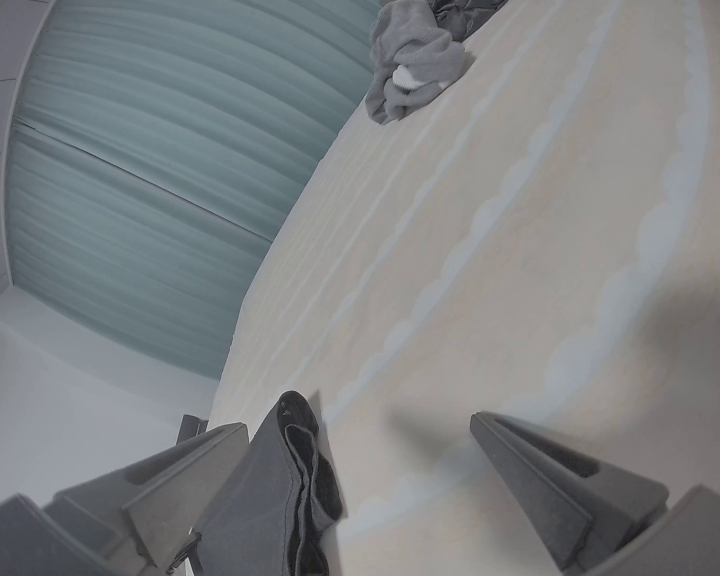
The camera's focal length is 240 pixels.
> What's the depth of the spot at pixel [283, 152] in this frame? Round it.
1.30 m
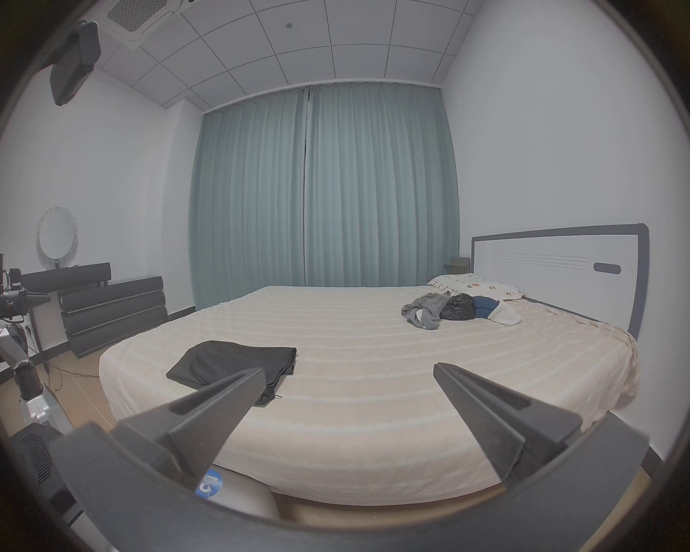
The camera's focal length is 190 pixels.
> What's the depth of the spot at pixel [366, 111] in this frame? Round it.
1.71 m
